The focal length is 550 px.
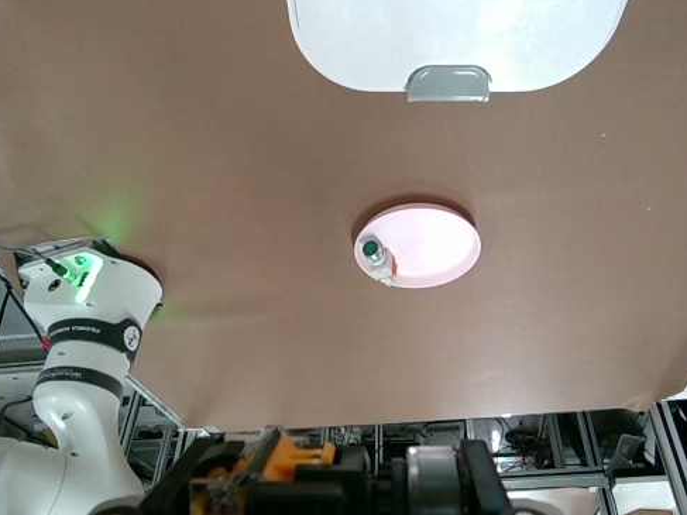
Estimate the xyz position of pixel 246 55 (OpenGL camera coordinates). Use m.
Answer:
(-0.102, 0.214, -0.590)

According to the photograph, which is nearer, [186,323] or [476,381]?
[186,323]

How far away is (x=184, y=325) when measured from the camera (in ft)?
3.37

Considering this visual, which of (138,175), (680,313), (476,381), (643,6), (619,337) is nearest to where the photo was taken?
(643,6)

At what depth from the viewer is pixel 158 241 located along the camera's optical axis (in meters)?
0.84

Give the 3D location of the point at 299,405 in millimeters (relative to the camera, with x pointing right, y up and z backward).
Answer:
(-103, -354, -1303)

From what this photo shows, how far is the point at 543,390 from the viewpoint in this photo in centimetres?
119.7

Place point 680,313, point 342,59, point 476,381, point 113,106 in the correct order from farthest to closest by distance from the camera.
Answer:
point 476,381, point 680,313, point 113,106, point 342,59

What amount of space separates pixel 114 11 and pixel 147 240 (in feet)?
1.18

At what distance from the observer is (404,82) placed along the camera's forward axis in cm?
42.6

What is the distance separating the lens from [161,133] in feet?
2.22

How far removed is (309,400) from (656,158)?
0.89m

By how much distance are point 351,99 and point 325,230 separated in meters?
0.23

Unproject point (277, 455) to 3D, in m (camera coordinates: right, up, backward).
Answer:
(-0.016, -0.049, -0.135)

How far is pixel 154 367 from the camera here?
1169mm

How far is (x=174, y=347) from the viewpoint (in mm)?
1093

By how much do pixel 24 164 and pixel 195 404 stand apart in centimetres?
75.4

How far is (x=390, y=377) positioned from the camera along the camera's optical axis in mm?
1169

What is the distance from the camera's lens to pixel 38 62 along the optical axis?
1.994ft

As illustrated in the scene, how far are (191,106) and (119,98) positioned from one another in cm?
8.0

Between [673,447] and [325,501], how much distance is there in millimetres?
1350

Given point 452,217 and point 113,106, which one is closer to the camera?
point 113,106
